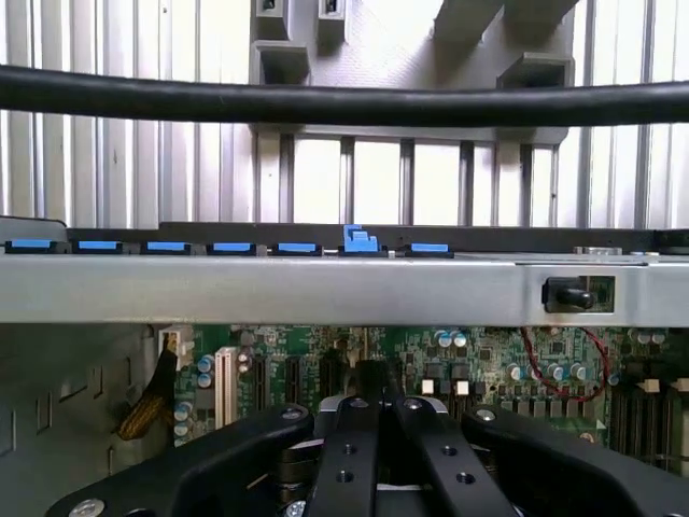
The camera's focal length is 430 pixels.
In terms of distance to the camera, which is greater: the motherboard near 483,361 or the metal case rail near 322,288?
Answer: the motherboard
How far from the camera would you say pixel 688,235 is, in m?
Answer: 0.243 m
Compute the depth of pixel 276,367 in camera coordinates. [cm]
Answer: 26.4 cm
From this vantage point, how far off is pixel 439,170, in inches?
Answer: 11.1 in
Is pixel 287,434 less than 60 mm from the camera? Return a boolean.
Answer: false
